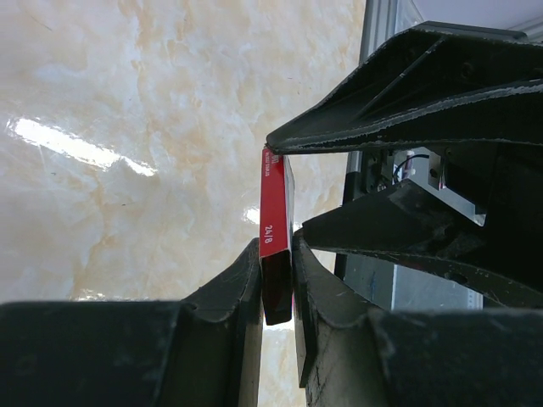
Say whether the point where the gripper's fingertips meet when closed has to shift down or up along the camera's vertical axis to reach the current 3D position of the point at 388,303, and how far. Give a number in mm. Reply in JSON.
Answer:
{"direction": "down", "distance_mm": 118}

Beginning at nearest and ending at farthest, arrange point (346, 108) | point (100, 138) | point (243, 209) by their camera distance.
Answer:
point (346, 108), point (100, 138), point (243, 209)

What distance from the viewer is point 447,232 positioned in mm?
154

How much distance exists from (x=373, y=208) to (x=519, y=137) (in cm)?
8.1

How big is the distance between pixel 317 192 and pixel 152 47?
213 mm

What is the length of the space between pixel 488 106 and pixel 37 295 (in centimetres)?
22.8

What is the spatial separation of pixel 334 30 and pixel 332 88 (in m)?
0.080

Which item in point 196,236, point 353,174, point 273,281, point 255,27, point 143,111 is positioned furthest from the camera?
point 353,174

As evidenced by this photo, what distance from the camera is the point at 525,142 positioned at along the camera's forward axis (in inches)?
4.05

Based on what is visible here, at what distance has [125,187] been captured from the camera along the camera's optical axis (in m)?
0.220

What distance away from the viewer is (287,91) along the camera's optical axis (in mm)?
344

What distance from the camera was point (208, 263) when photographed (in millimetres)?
262

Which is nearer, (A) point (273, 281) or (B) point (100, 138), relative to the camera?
(A) point (273, 281)

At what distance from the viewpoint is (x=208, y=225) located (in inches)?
10.39

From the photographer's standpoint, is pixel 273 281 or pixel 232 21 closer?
pixel 273 281

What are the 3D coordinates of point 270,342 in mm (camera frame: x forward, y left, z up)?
(302, 5, -127)

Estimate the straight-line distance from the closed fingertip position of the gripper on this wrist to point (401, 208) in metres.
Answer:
0.070

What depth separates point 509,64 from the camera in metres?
0.108

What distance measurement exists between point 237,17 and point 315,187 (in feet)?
0.603

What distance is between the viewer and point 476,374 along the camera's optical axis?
0.029 metres

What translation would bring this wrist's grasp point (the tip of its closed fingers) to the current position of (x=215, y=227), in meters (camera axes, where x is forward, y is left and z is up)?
(0.119, 0.049, 0.000)

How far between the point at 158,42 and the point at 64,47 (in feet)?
0.216

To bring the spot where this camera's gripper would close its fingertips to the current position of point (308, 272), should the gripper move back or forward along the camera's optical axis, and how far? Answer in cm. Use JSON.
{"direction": "back", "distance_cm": 4.8}

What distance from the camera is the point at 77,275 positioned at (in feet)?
0.641

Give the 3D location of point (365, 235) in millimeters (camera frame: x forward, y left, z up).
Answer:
(166, -45, -16)

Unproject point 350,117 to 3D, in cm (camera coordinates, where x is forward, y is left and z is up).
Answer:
(13.3, -3.0, 3.5)

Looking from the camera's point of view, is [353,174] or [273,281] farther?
[353,174]
